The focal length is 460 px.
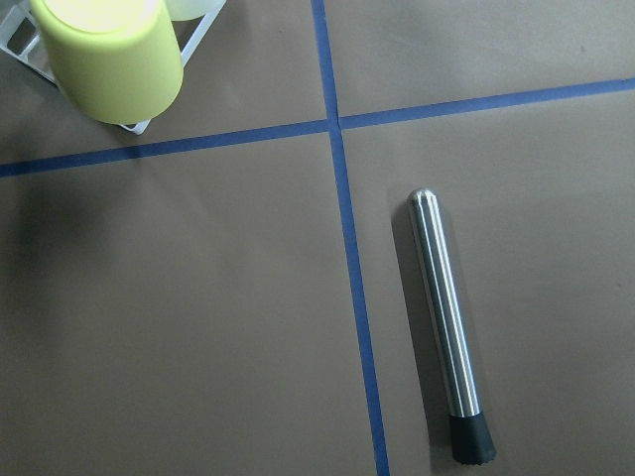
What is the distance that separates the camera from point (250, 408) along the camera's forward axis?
359 millimetres

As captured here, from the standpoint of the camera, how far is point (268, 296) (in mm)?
361

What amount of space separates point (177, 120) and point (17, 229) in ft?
0.49

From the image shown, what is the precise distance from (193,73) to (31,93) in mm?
128

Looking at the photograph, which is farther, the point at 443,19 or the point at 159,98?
the point at 443,19

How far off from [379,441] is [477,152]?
0.24 metres

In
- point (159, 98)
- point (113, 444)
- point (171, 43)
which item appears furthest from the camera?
point (113, 444)

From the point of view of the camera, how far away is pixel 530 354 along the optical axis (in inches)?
14.30

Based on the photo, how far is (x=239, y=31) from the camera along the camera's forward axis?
363mm

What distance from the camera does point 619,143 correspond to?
0.37 meters

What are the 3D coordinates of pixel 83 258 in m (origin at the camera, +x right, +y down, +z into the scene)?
(-0.182, 0.014, 0.359)

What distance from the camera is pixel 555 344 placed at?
0.36 meters

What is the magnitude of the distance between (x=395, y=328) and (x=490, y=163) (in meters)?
0.15

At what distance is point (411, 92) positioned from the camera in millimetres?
365

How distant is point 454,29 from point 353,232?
0.592 ft

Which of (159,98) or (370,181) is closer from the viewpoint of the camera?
(159,98)

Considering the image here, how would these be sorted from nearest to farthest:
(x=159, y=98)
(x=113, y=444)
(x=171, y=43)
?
(x=171, y=43), (x=159, y=98), (x=113, y=444)

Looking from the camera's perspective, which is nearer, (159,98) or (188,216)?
(159,98)

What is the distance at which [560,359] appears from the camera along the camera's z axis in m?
0.36

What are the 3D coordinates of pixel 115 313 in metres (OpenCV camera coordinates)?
(-0.157, 0.057, 0.359)

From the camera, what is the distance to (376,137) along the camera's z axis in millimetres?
364

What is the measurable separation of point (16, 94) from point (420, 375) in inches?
15.16

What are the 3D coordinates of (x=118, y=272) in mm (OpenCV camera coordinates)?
(-155, 25, 359)
